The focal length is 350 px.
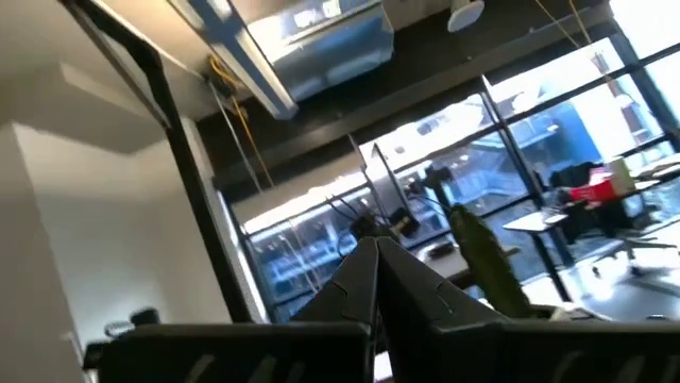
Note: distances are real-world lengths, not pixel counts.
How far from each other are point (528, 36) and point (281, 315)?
432.4cm

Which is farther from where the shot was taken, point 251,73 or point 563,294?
point 563,294

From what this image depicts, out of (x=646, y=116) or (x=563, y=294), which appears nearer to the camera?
(x=563, y=294)

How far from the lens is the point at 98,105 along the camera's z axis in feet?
9.217

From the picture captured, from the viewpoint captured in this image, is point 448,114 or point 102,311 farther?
point 448,114

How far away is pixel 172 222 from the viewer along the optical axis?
12.080ft

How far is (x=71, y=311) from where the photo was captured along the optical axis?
2442 mm

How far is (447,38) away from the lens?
3.939 metres

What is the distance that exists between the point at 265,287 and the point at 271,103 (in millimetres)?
2506

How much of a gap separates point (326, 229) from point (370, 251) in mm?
4106

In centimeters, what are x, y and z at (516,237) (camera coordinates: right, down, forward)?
(176.0, 45.6, 357.0)

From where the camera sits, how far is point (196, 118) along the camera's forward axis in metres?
4.020

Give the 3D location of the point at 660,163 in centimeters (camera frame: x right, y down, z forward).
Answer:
(231.6, -22.5, 253.2)

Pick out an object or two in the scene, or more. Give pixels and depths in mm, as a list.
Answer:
- cactus (483,261): 590 mm

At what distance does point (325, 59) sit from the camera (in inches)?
123.92

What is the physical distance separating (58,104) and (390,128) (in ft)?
10.266

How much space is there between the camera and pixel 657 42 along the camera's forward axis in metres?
3.974

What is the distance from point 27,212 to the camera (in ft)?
8.085
